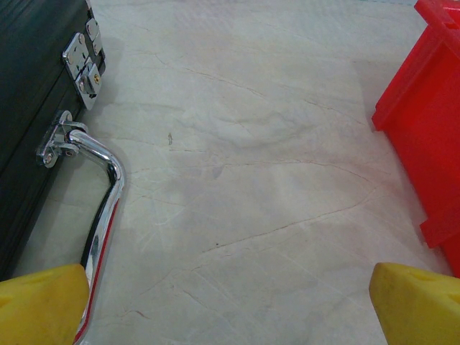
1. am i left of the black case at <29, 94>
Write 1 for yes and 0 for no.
0
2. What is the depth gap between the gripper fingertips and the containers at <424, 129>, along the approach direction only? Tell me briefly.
97 millimeters forward.
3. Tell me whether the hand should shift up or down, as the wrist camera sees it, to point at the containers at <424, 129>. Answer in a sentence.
Head up to aim at the containers at <424, 129>.
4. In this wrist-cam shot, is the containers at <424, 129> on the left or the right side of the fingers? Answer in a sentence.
Pretty sure it's right.
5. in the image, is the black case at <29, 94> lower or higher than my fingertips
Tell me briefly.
In the image, the black case at <29, 94> appears higher than the fingertips.
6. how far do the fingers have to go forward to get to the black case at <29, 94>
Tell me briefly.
59 millimeters.
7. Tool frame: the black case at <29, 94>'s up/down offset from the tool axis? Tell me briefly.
49 millimeters up in the wrist view.
